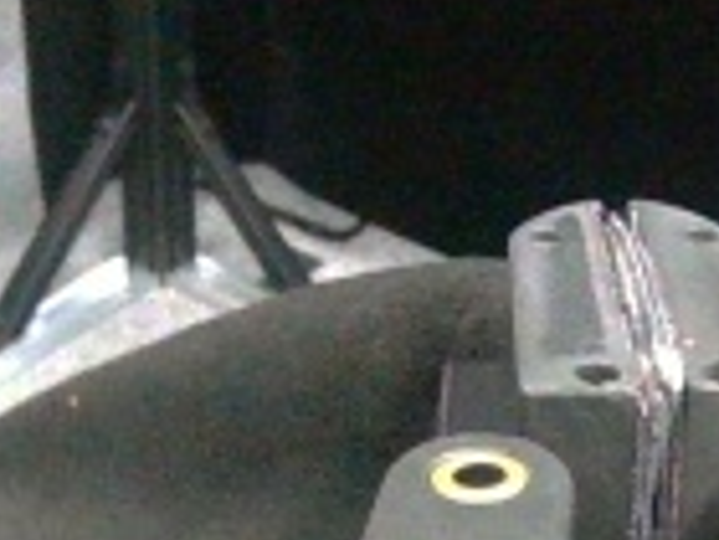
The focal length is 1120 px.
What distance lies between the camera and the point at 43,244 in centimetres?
155.3

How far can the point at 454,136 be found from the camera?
1.488m

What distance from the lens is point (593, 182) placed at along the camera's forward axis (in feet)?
4.595

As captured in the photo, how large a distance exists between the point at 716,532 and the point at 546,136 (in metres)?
1.353

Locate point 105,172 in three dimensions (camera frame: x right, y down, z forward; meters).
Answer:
(-0.334, -0.131, 1.557)

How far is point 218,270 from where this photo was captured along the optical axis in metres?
1.740

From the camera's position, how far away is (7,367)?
1557mm

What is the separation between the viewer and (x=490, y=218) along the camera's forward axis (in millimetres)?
1526

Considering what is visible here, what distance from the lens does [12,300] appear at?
156.6 centimetres

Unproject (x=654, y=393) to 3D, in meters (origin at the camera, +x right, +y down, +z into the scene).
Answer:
(0.022, 0.009, 0.082)

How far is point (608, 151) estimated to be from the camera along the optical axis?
136.2 centimetres

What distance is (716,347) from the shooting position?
0.084 metres

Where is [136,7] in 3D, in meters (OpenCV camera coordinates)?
(-0.280, -0.336, 1.477)

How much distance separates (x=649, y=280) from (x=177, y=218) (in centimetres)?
161.0

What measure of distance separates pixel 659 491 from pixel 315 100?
1.536 meters
